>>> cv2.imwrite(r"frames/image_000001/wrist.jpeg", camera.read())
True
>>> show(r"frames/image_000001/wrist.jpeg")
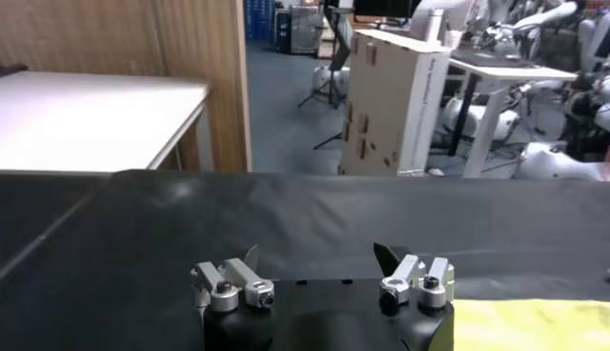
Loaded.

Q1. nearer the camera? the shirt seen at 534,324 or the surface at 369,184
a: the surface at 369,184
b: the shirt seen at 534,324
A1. b: the shirt seen at 534,324

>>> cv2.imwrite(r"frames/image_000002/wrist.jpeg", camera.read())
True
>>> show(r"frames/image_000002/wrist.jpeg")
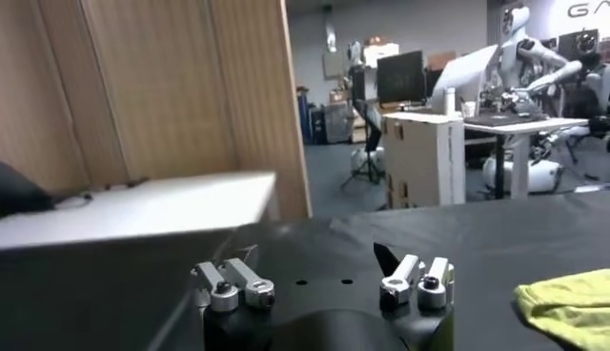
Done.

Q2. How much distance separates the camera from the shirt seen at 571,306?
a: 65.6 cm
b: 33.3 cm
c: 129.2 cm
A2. b: 33.3 cm

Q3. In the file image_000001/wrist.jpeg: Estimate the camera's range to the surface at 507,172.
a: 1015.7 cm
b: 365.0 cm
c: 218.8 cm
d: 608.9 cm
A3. c: 218.8 cm

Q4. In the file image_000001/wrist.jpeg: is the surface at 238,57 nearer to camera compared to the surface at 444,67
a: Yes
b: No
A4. a: Yes

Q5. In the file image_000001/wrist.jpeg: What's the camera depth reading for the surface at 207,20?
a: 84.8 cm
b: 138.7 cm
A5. a: 84.8 cm

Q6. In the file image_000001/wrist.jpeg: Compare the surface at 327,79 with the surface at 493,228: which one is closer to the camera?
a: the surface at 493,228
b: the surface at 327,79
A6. a: the surface at 493,228

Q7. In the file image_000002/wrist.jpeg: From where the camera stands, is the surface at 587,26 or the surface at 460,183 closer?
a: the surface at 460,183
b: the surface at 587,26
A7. a: the surface at 460,183

